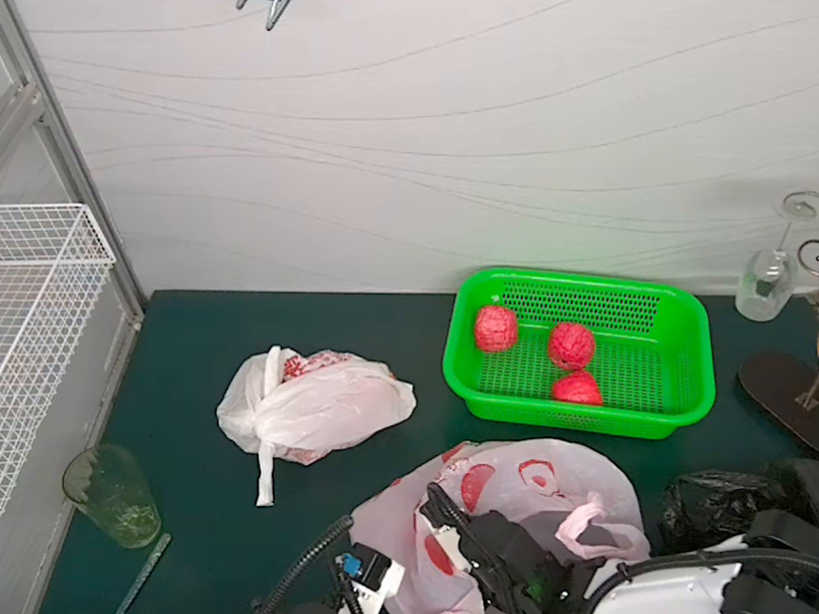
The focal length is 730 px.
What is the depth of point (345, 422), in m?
0.969
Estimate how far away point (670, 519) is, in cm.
89.3
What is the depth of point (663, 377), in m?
1.131
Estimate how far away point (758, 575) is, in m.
0.534
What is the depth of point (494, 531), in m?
0.720
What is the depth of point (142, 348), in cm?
119.5
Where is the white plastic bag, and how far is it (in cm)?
(305, 410), 94.8 cm
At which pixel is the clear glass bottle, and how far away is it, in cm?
(766, 287), 97.2 cm
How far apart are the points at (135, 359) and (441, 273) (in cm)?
51.8
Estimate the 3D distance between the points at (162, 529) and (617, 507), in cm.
59.0
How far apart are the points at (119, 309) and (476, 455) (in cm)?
74.8
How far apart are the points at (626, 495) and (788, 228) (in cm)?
38.6
